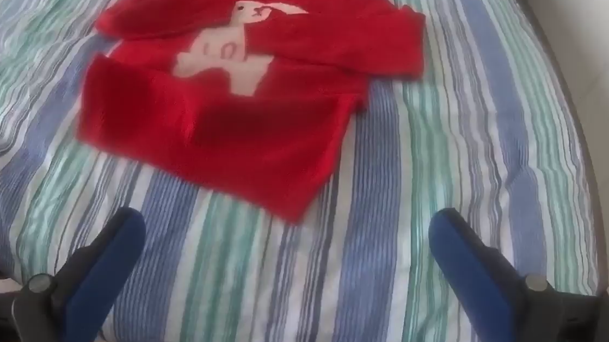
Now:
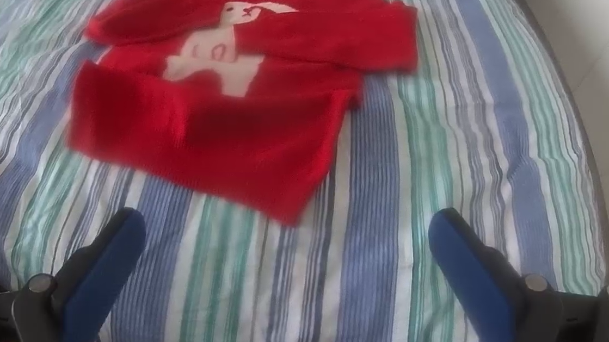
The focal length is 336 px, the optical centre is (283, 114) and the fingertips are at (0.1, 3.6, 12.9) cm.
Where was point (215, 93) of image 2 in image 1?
[224, 91]
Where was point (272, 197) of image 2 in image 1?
[276, 196]
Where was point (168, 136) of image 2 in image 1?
[177, 132]
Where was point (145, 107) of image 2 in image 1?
[154, 103]
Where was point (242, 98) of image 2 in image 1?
[250, 97]
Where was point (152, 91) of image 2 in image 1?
[162, 87]
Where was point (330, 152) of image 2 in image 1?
[334, 155]
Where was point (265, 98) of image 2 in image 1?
[273, 98]
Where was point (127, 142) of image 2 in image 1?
[135, 137]
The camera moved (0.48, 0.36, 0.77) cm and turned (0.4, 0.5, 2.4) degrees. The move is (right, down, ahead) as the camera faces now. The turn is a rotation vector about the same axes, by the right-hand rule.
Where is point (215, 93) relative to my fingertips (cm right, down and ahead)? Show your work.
Match in image 1: (224, 91)
Lens distortion: small
With the camera's turn undone = (224, 91) rotated by (-0.4, -0.5, -2.4) degrees = (220, 96)
Parallax in x = 220 - 215 = 5 px, too small to triangulate
Estimated depth ≈ 34.1 cm
Right of the camera ≈ -7.1 cm
Down from the camera ≈ -2.2 cm
From the fingertips = (right, down, depth) - fingertips = (-7.1, -2.2, 34.1) - (0.1, 3.6, 12.9) = (-7.2, -5.8, 21.2) cm
Between the fingers? no
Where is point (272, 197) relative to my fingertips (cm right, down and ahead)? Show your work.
Match in image 1: (276, 196)
Lens distortion: small
With the camera's turn undone = (276, 196) rotated by (-0.4, -0.5, -2.4) degrees = (277, 199)
Parallax in x = 277 - 272 = 5 px, too small to triangulate
Estimated depth ≈ 29.8 cm
Right of the camera ≈ -1.1 cm
Down from the camera ≈ 7.5 cm
From the fingertips = (right, down, depth) - fingertips = (-1.1, 7.5, 29.8) - (0.1, 3.6, 12.9) = (-1.2, 3.9, 16.9) cm
Between the fingers? no
